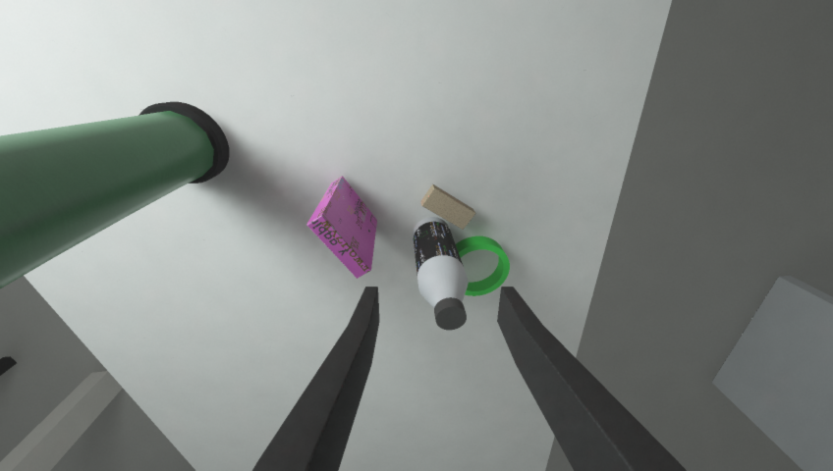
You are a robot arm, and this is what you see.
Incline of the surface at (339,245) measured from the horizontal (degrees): 1
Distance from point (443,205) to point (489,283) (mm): 156
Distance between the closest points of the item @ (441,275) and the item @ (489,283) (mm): 12
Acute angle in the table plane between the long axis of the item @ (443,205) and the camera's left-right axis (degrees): 33
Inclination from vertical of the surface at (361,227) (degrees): 0
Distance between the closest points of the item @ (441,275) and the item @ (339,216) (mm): 54
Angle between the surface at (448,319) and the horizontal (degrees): 0
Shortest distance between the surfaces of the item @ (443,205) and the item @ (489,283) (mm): 25
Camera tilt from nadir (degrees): 29
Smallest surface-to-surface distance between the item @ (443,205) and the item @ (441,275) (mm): 7
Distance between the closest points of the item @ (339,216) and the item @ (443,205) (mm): 66
